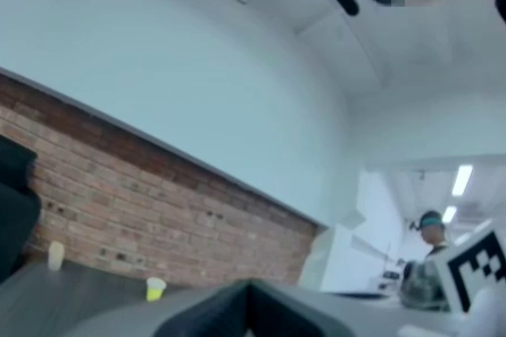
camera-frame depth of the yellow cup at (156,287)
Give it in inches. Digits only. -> 22.4
